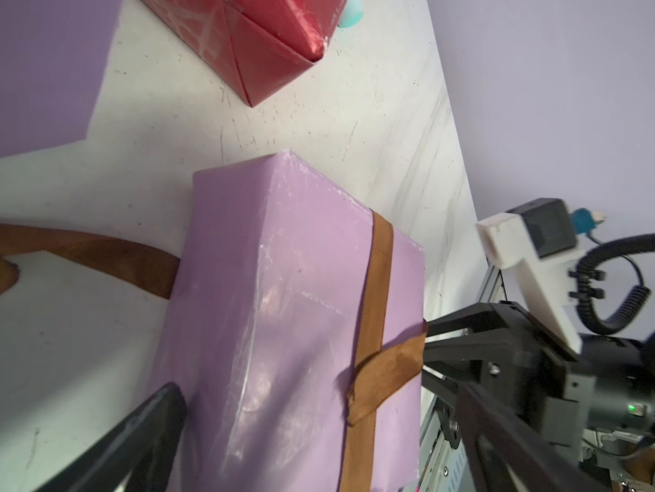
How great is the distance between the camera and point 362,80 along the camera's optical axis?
1.000ft

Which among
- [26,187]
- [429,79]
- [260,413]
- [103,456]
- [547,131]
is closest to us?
[103,456]

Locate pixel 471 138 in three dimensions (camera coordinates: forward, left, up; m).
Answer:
(0.579, -0.302, 0.211)

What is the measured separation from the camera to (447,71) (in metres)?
0.560

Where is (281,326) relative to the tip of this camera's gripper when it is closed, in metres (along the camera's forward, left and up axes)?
(0.002, 0.016, 0.023)

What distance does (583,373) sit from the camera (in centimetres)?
15.6

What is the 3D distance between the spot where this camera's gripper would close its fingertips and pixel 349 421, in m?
0.034

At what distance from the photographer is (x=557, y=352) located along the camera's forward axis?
175 millimetres

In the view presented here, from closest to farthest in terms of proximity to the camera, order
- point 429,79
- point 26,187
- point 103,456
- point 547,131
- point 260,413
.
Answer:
point 103,456, point 260,413, point 26,187, point 429,79, point 547,131

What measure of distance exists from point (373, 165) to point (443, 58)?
16.33 inches

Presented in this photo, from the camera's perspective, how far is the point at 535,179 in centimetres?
54.1

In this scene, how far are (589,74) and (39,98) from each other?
0.672 m

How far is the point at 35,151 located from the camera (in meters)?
0.113

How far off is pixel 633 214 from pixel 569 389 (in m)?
0.518

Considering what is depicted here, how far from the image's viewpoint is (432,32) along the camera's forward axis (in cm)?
48.6

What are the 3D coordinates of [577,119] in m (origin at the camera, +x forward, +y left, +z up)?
(0.475, -0.430, 0.204)

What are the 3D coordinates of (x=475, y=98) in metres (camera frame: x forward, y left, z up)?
(0.550, -0.295, 0.276)

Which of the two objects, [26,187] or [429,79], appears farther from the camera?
[429,79]

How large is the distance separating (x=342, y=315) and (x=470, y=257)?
46.1 cm

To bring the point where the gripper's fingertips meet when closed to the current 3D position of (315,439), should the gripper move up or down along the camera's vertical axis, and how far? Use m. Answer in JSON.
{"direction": "down", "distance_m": 0.019}

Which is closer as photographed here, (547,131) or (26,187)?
(26,187)

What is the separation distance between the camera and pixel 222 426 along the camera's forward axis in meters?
0.082

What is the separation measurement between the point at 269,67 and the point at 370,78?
205mm

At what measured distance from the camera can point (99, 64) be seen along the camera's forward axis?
0.133 meters

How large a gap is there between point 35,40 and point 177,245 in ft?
0.328

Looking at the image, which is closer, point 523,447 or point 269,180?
point 523,447

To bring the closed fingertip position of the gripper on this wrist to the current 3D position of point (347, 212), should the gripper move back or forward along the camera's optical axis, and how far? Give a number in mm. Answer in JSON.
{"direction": "forward", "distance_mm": 35}
